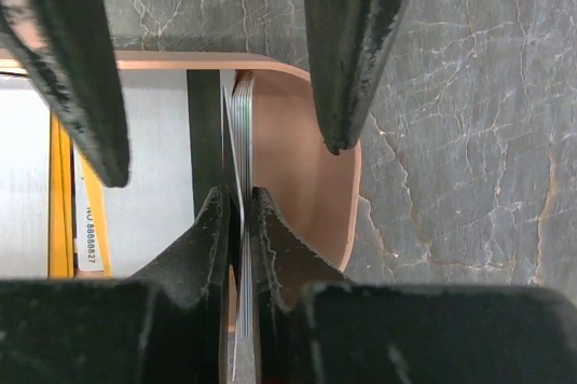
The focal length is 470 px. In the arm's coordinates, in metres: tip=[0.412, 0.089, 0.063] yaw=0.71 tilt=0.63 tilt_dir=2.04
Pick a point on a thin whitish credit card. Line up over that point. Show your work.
Thin whitish credit card: pixel (243, 115)
Where the gripper would land: (219, 142)
Offset right in the picture ≈ 0.009 m
Offset up in the picture ≈ 0.011 m
Picture right, in the arm's axes = (cos(yaw), sin(yaw)) = (cos(0.71), sin(0.71)) = (0.758, 0.652)
Picture up, in the arm's axes = (-sin(yaw), cos(yaw)) = (-0.652, 0.758)
Move = offset right * picture right + offset up * picture up = 0.009 * (0.758, 0.652) + 0.011 * (-0.652, 0.758) = (0.000, 0.014) m
New position = tip + move = (0.412, 0.089) + (0.000, 0.014) = (0.412, 0.103) m
Distance to move = sqrt(0.000^2 + 0.014^2) = 0.014 m
Lined up already (within 0.02 m)? 0.014 < 0.02, so yes
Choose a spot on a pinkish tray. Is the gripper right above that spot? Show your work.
Pinkish tray: pixel (330, 191)
Where the gripper would land: (219, 142)
Offset right in the picture ≈ 0.042 m
Offset up in the picture ≈ -0.019 m
Picture right, in the arm's axes = (cos(yaw), sin(yaw)) = (cos(0.71), sin(0.71)) = (0.758, 0.652)
Picture up, in the arm's axes = (-sin(yaw), cos(yaw)) = (-0.652, 0.758)
Move = offset right * picture right + offset up * picture up = 0.042 * (0.758, 0.652) + (-0.019) * (-0.652, 0.758) = (0.044, 0.013) m
New position = tip + move = (0.412, 0.089) + (0.044, 0.013) = (0.456, 0.102) m
Distance to move = sqrt(0.044^2 + 0.013^2) = 0.046 m
Lined up (within 0.02 m)? 0.046 >= 0.02, so no
